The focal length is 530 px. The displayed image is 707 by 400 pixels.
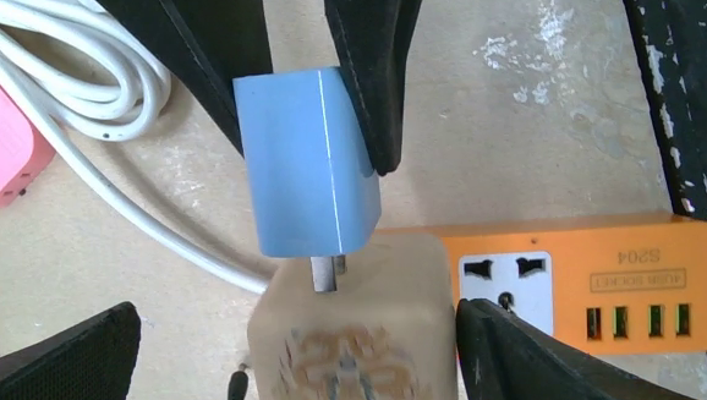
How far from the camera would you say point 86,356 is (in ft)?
0.36

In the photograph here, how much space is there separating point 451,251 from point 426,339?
66 millimetres

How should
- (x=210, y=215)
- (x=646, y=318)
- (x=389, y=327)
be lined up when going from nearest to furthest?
(x=389, y=327) < (x=646, y=318) < (x=210, y=215)

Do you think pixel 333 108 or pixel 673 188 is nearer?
pixel 333 108

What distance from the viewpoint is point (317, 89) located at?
10.9 centimetres

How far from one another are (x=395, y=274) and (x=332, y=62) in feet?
0.36

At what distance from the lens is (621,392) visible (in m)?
0.09

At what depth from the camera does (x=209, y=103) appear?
4.60 inches

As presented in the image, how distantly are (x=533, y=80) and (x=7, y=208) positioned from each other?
249mm

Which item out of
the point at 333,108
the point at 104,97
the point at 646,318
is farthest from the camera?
the point at 104,97

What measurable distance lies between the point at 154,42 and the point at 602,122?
18.3 cm

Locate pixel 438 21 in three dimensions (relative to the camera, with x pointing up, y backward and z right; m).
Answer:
(0.074, -0.222, 0.035)

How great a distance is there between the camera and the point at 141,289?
9.64 inches

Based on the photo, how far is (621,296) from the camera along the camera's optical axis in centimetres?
19.5

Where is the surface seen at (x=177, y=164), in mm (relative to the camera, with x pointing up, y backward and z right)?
(16, -238, -80)

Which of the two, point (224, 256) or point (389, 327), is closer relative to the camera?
point (389, 327)

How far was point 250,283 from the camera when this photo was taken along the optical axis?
0.23 meters

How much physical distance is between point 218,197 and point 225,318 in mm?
57

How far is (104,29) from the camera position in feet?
0.70

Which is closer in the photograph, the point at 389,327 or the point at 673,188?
the point at 389,327

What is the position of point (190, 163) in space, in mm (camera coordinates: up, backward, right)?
(17, -237, -74)

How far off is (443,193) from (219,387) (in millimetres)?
139

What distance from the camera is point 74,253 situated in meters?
0.25
